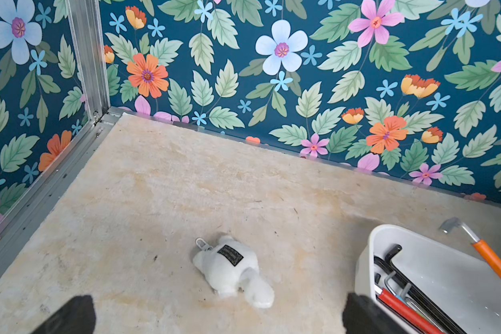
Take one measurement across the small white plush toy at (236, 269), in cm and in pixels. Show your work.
Real size ≈ 6.3 cm
Edge pixels: (213, 288), (256, 255)
Apparent size = √((256 − 213)² + (288 − 255)²) = 54 px
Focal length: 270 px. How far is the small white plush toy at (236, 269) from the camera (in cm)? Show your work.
Distance = focal length × real size ÷ apparent size = 270 × 6.3 ÷ 54 = 31.5 cm
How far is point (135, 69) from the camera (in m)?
0.537
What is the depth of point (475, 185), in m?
0.567
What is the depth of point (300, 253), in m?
0.395
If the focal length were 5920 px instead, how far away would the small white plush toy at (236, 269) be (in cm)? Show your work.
Distance = focal length × real size ÷ apparent size = 5920 × 6.3 ÷ 54 = 690.7 cm
